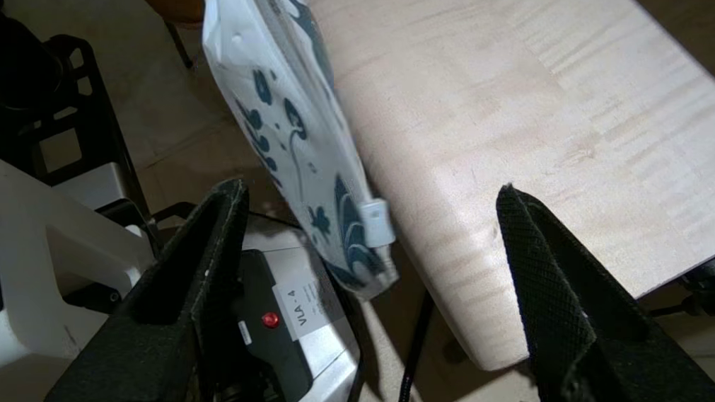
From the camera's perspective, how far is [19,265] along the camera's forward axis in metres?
0.265

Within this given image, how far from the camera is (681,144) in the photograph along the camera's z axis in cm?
28.5

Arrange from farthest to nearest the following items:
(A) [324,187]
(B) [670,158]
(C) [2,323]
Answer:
(B) [670,158], (C) [2,323], (A) [324,187]

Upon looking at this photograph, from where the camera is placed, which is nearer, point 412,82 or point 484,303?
point 484,303

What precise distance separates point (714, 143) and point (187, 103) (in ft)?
4.174

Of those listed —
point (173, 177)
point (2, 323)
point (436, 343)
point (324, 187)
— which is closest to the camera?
point (324, 187)

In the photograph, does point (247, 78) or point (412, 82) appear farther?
point (412, 82)

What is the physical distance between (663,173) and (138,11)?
1604mm

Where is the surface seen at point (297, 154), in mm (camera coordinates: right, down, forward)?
(-23, -18, 172)

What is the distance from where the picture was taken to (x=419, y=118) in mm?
308

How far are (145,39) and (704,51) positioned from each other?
1.487 meters

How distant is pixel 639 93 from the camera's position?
299 mm

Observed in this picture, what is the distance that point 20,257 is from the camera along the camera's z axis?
271 millimetres

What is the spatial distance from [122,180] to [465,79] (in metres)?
0.414

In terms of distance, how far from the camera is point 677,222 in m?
0.269

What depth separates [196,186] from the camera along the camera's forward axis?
120.4 centimetres

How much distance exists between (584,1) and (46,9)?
5.885ft

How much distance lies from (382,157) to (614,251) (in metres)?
0.150

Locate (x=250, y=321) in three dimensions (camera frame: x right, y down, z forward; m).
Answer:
(-0.191, 0.214, 0.800)

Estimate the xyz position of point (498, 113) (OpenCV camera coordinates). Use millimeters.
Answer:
(92, -57, 304)

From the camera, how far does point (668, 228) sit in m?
0.268

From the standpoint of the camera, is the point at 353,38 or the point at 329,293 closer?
the point at 353,38

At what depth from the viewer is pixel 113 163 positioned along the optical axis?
1.739 ft
